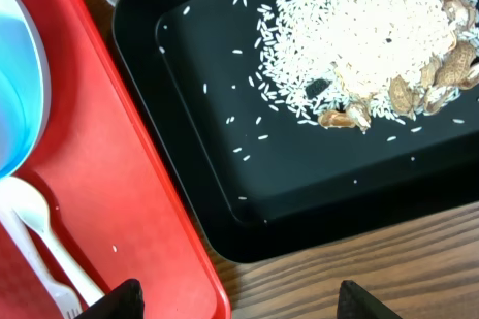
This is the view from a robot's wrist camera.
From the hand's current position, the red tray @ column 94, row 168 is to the left.
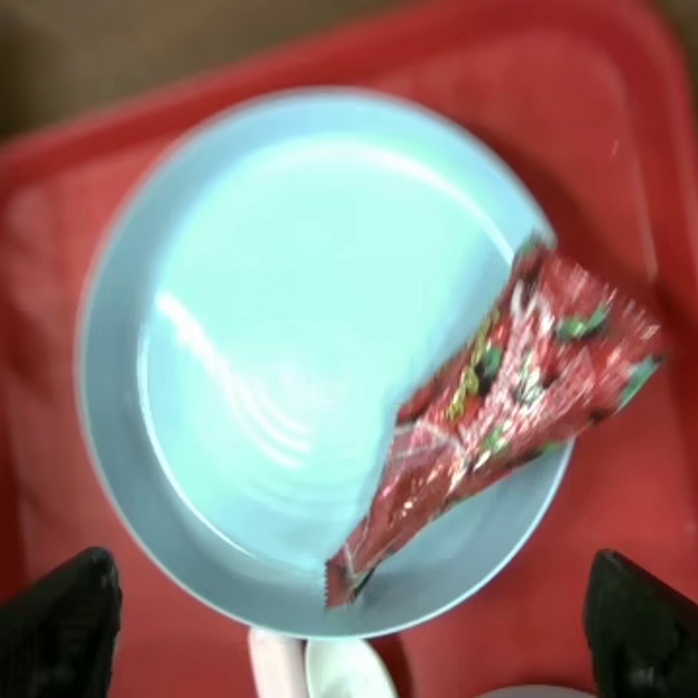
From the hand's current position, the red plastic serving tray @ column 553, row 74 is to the right.
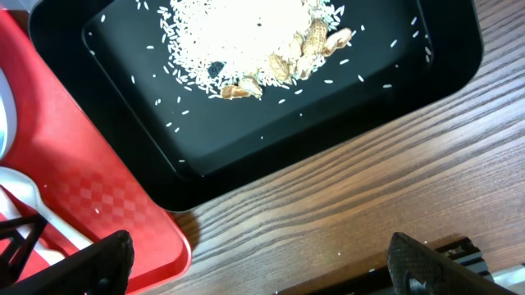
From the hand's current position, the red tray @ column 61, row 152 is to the left.
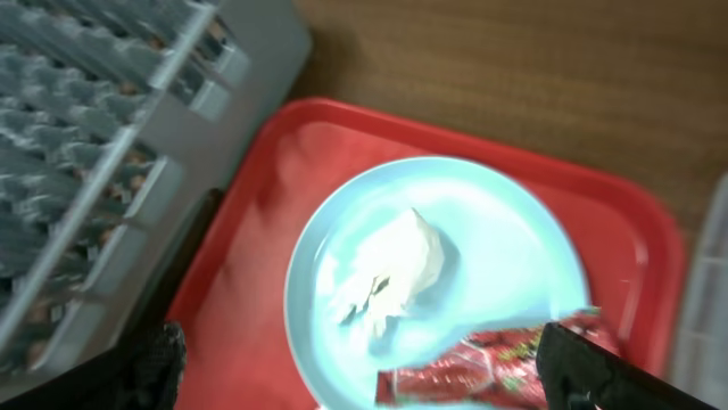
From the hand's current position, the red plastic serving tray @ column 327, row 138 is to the left.
